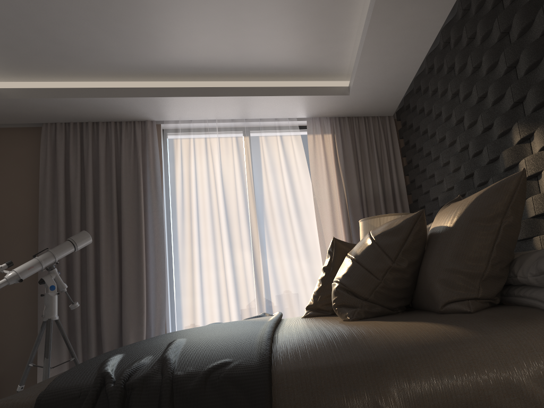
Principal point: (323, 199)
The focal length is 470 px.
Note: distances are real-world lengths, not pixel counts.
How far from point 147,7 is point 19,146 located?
2170 millimetres

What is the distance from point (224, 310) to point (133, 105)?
200 cm

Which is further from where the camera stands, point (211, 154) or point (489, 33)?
point (211, 154)

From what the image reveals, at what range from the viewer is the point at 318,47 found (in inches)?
150

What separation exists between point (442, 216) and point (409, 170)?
9.55 feet

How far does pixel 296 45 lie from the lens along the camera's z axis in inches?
148

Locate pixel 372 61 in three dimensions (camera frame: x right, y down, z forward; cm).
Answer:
(39, -111, 377)

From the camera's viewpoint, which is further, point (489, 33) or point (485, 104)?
point (485, 104)

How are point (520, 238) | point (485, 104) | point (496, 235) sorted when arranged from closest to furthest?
point (496, 235) < point (520, 238) < point (485, 104)

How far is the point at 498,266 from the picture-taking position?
1.65m

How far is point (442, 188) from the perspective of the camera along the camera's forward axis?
12.4 ft

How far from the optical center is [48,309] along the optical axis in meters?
3.39

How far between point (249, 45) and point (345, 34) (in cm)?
75

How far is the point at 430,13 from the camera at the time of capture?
3.17 m

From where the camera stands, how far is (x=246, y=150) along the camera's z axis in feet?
15.2

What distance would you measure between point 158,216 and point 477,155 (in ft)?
9.36

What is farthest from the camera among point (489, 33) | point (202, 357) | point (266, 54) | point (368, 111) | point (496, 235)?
point (368, 111)

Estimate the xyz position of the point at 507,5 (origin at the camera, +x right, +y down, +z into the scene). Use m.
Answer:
(0.97, -1.03, 2.47)

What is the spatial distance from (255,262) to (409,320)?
3.07 metres

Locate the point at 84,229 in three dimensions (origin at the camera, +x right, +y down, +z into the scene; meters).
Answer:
(-2.15, 0.27, 4.19)

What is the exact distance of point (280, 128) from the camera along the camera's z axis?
15.7 ft

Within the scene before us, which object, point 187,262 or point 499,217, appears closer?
point 499,217

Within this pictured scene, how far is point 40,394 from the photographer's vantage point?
45.2 inches
